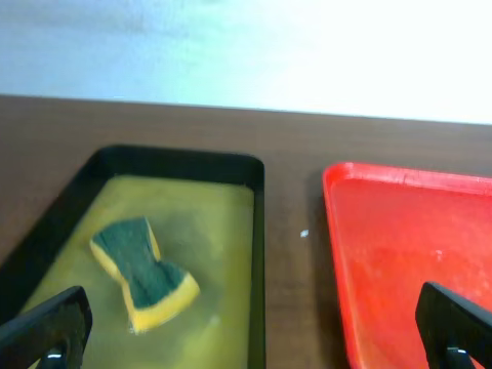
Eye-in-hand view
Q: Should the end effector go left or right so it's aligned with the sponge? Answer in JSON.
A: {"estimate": "left"}
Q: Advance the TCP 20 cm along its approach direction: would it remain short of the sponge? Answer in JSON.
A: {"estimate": false}
